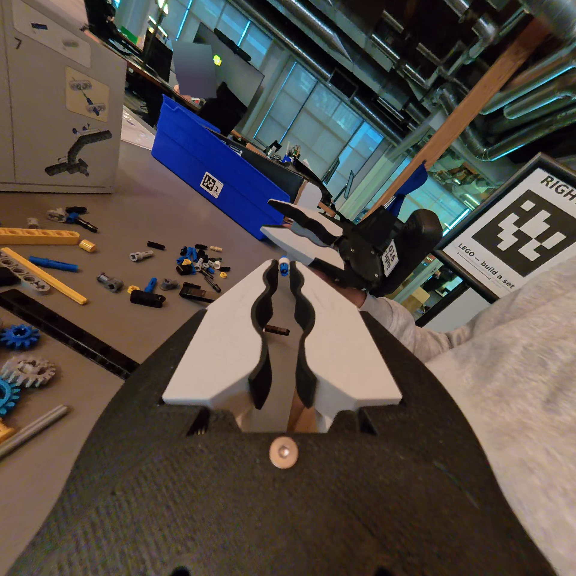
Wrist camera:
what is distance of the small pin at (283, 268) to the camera Approximately 5.5 inches.
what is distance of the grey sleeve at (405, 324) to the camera I'd estimate 13.8 inches.
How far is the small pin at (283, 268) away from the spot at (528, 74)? Approximately 125.0 inches.
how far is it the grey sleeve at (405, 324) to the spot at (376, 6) They're about 186.2 inches apart.
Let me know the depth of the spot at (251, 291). The depth is 4.2 inches.
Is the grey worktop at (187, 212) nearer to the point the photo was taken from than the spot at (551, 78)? Yes
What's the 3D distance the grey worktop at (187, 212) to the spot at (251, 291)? Close to 12.4 inches.
